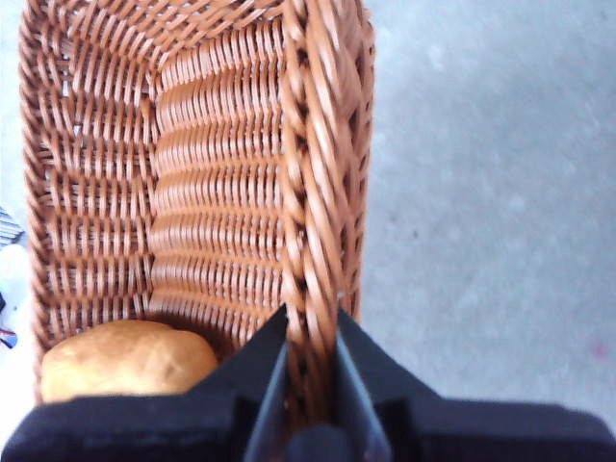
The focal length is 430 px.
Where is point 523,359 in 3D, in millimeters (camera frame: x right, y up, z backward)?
(159, -100, -335)

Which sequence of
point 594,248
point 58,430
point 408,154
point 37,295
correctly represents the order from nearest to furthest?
point 58,430, point 37,295, point 594,248, point 408,154

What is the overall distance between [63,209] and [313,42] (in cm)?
16.9

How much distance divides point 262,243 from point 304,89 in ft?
0.28

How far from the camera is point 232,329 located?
0.612ft

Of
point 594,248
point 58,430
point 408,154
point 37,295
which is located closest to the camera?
point 58,430

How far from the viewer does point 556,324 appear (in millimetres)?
331

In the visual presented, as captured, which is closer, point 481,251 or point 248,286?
point 248,286

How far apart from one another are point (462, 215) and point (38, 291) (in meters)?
0.31

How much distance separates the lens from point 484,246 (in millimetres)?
359

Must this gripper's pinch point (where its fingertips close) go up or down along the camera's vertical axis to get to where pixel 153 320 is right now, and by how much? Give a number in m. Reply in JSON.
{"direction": "down", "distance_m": 0.021}

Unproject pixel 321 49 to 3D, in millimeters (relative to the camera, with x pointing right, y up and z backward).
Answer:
(1, 42, -102)

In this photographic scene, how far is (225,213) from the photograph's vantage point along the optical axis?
7.61 inches

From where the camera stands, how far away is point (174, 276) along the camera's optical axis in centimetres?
21.5

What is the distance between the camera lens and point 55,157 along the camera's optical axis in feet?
0.70

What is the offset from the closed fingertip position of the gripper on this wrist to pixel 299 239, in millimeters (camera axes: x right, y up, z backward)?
(-4, 24, 29)

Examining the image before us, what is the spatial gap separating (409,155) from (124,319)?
0.28 meters

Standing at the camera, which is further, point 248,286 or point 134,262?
point 134,262

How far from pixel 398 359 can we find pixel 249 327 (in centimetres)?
22.2

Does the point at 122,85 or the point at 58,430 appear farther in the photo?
the point at 122,85

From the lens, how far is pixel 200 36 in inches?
8.33

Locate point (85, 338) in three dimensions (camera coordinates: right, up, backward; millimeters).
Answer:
(-104, -49, -196)

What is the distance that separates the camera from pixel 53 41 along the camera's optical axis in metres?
0.21

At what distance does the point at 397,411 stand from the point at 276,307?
0.366 ft

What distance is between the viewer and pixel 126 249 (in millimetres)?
229

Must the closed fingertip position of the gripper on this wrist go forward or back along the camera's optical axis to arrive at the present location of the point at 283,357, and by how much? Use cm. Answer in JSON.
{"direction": "back", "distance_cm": 3.4}

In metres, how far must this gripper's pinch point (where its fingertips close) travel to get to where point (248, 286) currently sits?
0.06
